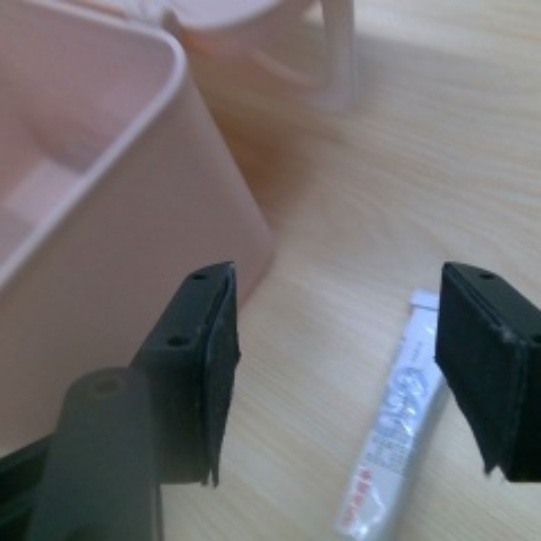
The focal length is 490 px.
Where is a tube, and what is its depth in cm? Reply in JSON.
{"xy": [397, 433], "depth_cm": 19.6}
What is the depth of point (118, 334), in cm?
18.8
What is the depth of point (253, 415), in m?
0.231
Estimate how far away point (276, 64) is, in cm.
28.5
